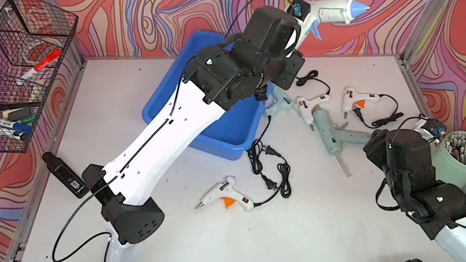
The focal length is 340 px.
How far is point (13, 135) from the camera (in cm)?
67.0
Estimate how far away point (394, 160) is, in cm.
59.8
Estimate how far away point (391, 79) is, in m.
1.18
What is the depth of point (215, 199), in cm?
89.0
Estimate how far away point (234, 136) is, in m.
0.87
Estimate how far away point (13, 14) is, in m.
0.84
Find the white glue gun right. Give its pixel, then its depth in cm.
(376, 107), 109.0 cm
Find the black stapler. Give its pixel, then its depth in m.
(55, 164), 0.937 m
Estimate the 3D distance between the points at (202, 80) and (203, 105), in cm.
4.0
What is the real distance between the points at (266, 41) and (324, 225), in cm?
59.7
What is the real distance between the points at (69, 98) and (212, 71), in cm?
88.5
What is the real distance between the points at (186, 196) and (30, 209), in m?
0.43
